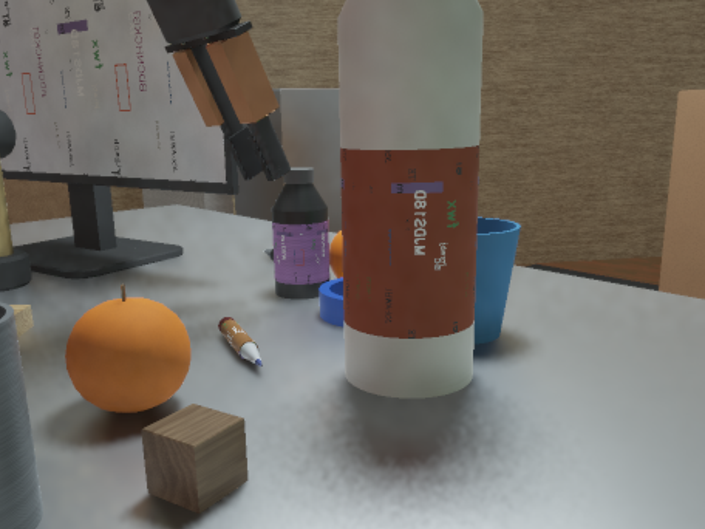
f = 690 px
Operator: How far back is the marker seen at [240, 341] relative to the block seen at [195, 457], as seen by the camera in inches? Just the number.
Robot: 8.0
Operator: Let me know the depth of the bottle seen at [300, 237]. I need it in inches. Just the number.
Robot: 25.9
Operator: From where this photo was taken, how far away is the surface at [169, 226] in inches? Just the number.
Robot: 44.0
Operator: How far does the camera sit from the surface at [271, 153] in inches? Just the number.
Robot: 23.5
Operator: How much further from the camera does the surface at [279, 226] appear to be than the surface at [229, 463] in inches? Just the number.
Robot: 13.3
